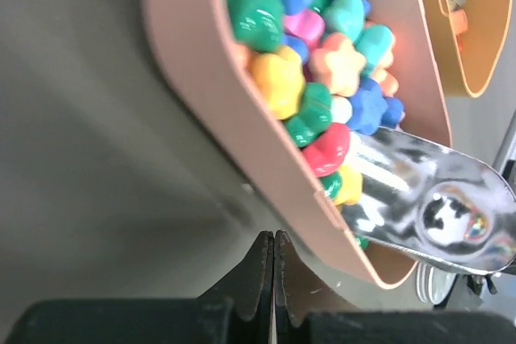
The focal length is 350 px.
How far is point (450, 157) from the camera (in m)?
0.17
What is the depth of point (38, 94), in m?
0.09
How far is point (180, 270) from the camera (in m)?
0.14
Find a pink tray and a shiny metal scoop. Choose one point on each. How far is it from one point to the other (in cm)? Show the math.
Pink tray: at (188, 28), depth ~ 9.2 cm
Shiny metal scoop: at (434, 203), depth ~ 16.8 cm
Gap in the image plane ~ 11.2 cm
Depth gap = 16.8 - 9.2 = 7.6 cm
Total distance = sqrt(gap in the image plane**2 + depth gap**2) = sqrt(11.2**2 + 7.6**2) = 13.5 cm
